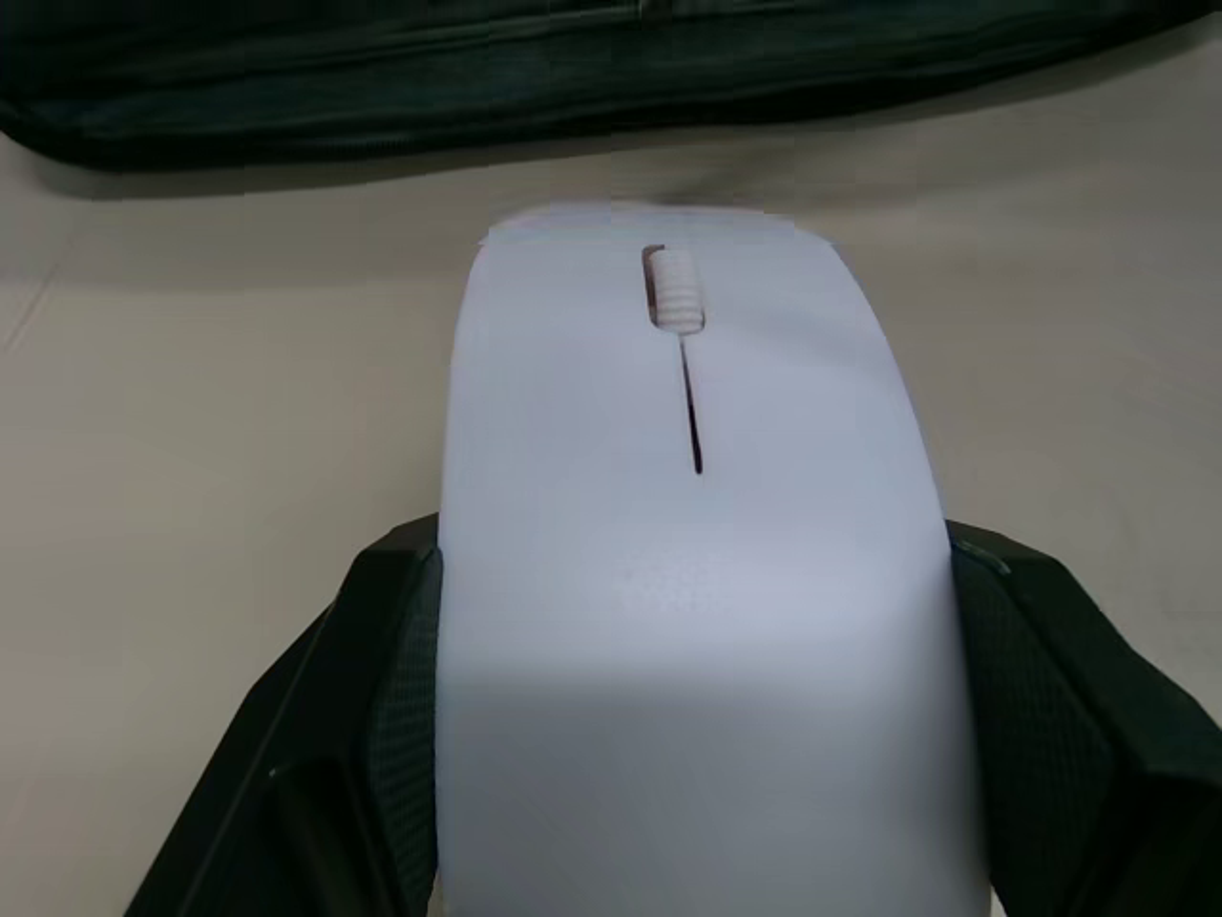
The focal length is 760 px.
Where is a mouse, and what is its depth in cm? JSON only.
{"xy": [707, 717], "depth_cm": 6.9}
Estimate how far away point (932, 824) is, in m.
0.070
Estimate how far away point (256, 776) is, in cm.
5.9
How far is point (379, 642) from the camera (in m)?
0.066
